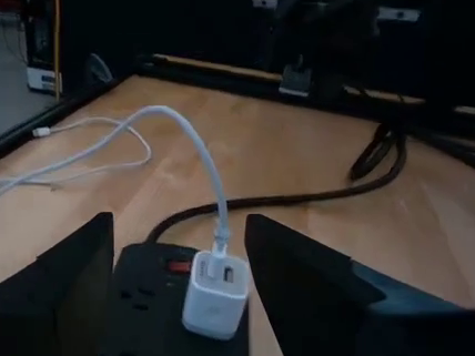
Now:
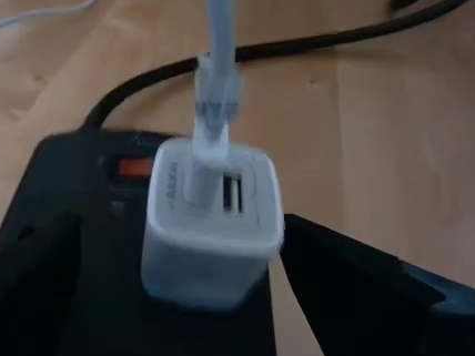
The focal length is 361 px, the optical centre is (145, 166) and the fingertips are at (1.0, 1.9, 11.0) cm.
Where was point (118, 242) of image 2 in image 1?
[172, 304]
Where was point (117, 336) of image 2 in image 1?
[171, 348]
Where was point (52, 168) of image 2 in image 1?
[136, 262]
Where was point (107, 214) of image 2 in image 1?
[164, 289]
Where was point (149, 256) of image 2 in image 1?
[191, 304]
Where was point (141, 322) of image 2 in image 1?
[183, 343]
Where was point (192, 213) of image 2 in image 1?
[211, 281]
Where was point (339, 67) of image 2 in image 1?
[309, 216]
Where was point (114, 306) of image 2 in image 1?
[170, 335]
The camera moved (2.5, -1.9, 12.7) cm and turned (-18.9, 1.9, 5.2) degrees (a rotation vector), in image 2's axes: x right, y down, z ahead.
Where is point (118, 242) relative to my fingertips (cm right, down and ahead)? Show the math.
In image 1: (172, 304)
Lens distortion: small
Without the rotation = (172, 304) rotated by (18.9, -1.9, -5.2) degrees = (165, 176)
Disparity in y = 176 - 242 = -66 px
Pixels from centre = 176 - 166 = 10 px
Depth = (focal length · move down - pixels from centre · move ahead) / disparity = (361 · (-1.9) - 10 · 12.7) / (-66) = (-685.9 - 127) / (-66) = -812.9 / (-66) = 12.3 cm
Right of the camera = (x - centre x) · depth / focal length = (118 - 145) · 12.3 / 361 = -0.9 cm
Down from the camera = (y - centre y) · depth / focal length = (242 - 166) · 12.3 / 361 = 2.6 cm
Offset = (right, down, depth) - fingertips = (-0.9, 2.6, 12.3) - (1.0, 1.9, 11.0) = (-1.9, 0.7, 1.3) cm
Between the fingers? maybe
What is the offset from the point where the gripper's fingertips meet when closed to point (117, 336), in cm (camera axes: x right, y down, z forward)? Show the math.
In image 1: (171, 348)
Lens distortion: small
Without the rotation = (171, 348) rotated by (18.9, -1.9, -5.2) degrees = (167, 214)
Disparity in y = 214 - 336 = -122 px
Pixels from centre = 214 - 166 = 48 px
Depth = (focal length · move down - pixels from centre · move ahead) / disparity = (361 · (-1.9) - 48 · 12.7) / (-122) = (-685.9 - 609.6) / (-122) = -1295.5 / (-122) = 10.6 cm
Right of the camera = (x - centre x) · depth / focal length = (117 - 145) · 10.6 / 361 = -0.8 cm
Down from the camera = (y - centre y) · depth / focal length = (336 - 166) · 10.6 / 361 = 5.0 cm
Offset = (right, down, depth) - fingertips = (-0.8, 5.0, 10.6) - (1.0, 1.9, 11.0) = (-1.8, 3.1, -0.4) cm
Between the fingers? no
